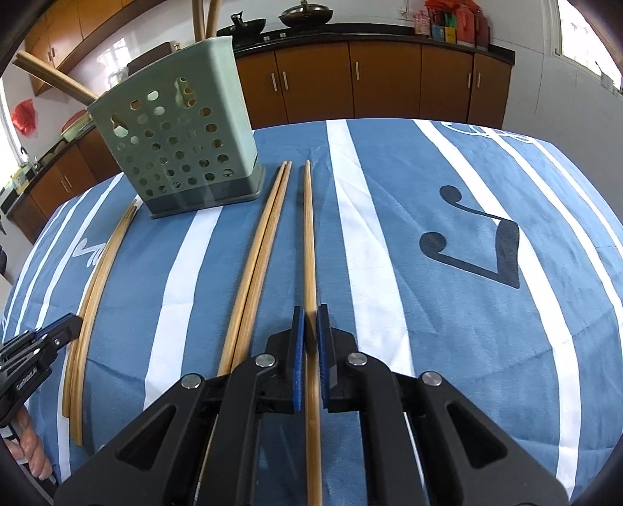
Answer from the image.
Question: Need the farther of the single chopstick at (x=308, y=248) and point (x=294, y=95) from the camera.
Answer: point (x=294, y=95)

Question: So how far away from us is the dark music note at (x=508, y=250) in this picture?
Answer: 5.5in

Question: Is point (x=133, y=278) nearer to the point the photo was taken from than point (x=131, y=212)?
Answer: yes

